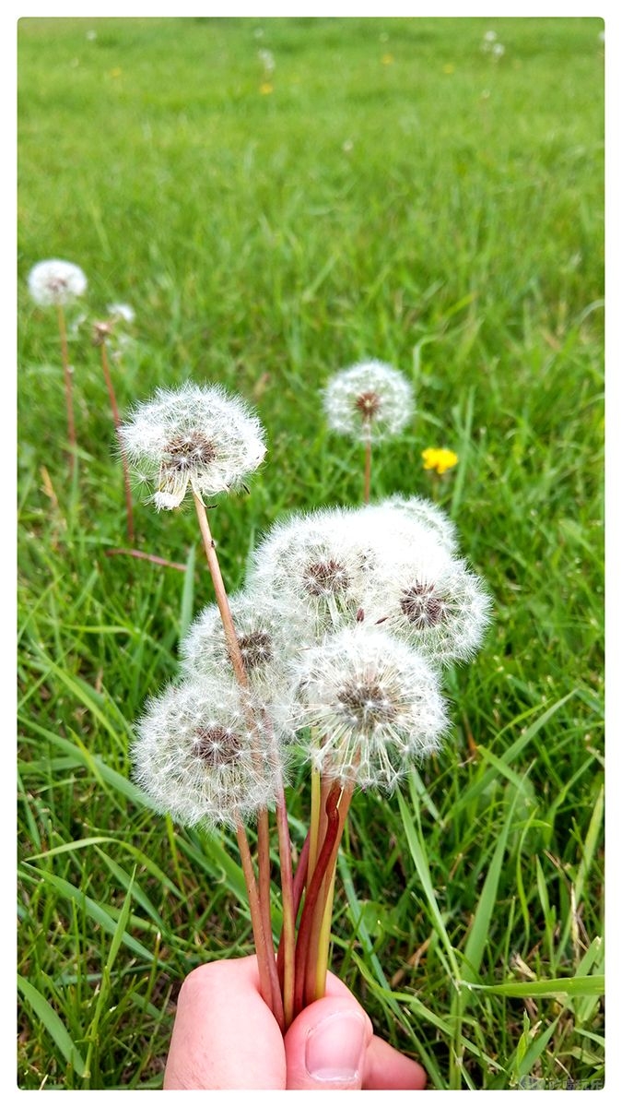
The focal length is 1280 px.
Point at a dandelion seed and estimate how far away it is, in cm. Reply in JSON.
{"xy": [368, 708], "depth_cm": 32.8}
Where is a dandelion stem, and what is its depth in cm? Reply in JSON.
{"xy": [241, 683], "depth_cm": 35.6}
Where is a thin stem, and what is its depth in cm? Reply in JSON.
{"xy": [286, 907], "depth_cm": 36.8}
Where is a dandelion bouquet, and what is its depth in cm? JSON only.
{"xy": [297, 662], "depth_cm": 35.1}
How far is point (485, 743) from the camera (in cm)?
51.2
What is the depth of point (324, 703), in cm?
33.5
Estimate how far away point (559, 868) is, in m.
0.464
